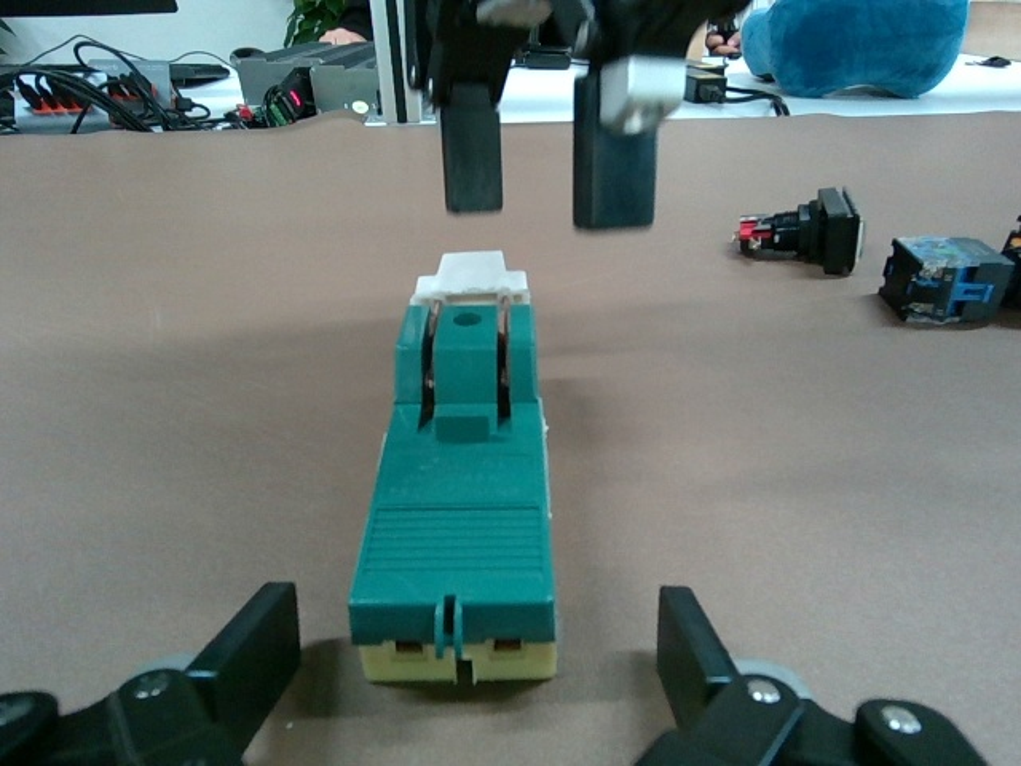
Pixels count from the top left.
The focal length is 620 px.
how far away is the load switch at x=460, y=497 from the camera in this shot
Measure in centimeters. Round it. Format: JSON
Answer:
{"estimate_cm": 15}
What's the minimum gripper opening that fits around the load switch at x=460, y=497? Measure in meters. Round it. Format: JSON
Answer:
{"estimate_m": 0.04}
